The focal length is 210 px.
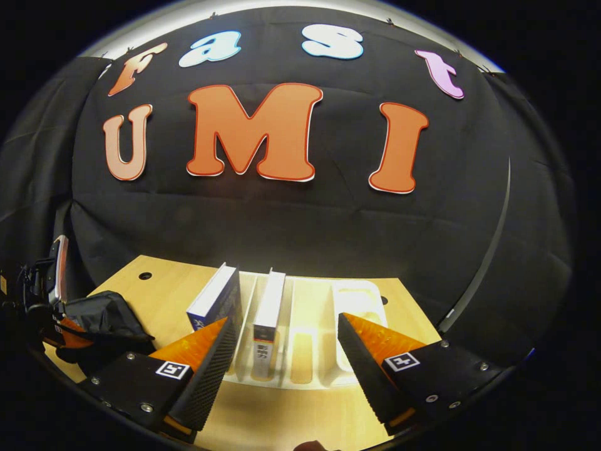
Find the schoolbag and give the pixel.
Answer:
(107, 316)

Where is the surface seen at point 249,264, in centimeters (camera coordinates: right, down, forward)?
(-17.7, 15.6, 67.8)

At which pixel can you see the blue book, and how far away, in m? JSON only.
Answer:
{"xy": [216, 294], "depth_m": 0.271}

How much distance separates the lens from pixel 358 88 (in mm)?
391

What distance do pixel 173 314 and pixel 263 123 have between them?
63.4 cm

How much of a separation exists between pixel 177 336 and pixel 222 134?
0.60m

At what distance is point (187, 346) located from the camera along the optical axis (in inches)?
3.36

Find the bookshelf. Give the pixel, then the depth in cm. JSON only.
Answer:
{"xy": [313, 351], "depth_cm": 38.8}

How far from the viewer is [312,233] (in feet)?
2.00

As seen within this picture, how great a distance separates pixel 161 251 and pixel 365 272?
798mm

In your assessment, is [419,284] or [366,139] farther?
[419,284]

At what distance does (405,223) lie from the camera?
1.924 feet

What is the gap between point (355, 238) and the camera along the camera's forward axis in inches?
24.31

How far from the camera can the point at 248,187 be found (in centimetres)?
53.3

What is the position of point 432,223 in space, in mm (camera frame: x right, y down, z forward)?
(453, -10, 582)

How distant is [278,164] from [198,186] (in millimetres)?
247

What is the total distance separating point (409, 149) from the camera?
0.47 m

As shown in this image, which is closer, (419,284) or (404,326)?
(404,326)

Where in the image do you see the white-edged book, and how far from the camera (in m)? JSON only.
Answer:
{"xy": [270, 307], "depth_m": 0.256}

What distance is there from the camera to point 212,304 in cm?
24.7

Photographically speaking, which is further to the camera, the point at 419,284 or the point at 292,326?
the point at 419,284
